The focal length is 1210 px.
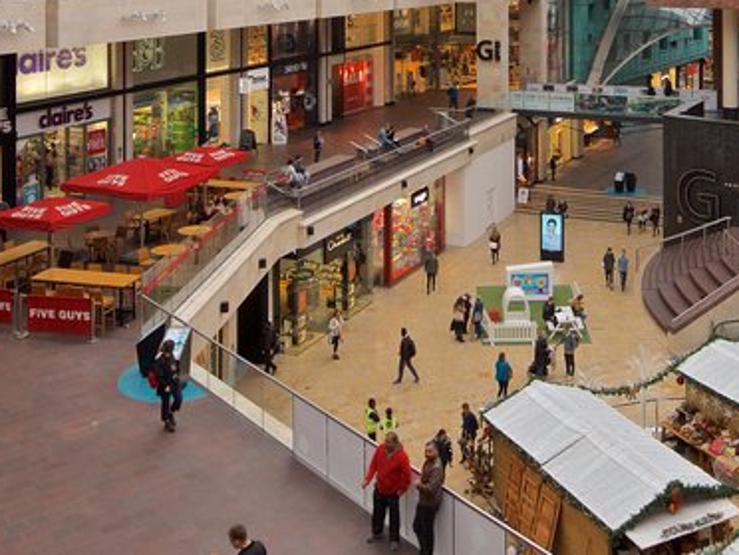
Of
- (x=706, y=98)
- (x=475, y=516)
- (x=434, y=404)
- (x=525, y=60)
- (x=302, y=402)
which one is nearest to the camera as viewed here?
(x=475, y=516)

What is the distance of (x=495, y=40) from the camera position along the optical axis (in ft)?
206

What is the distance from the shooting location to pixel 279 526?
15672mm

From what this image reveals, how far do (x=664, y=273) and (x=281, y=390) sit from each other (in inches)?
1075

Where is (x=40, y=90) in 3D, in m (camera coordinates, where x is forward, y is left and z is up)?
(39.07, 10.33, 5.96)

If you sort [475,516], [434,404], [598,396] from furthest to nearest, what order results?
[434,404], [598,396], [475,516]

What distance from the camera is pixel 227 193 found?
3744cm

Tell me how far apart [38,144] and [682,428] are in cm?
2323

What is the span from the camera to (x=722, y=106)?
55098 mm

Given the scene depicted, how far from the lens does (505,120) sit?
54.5 m

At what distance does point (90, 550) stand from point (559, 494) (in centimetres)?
744

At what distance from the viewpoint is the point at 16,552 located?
15173 mm

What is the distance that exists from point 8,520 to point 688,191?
1529 inches

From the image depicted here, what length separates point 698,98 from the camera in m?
54.6

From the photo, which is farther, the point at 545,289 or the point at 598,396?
the point at 545,289

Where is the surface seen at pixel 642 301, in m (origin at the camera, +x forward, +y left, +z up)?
(41.58, -9.53, -0.83)

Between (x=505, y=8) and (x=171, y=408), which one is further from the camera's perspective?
(x=505, y=8)

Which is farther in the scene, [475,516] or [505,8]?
[505,8]

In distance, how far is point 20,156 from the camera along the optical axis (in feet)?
126

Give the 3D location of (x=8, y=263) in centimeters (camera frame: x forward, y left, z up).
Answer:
(2816, 805, 36)

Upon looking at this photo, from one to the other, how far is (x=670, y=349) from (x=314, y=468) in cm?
2058

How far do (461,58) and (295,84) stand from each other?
2061 centimetres

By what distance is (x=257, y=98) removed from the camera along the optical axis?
52.2m
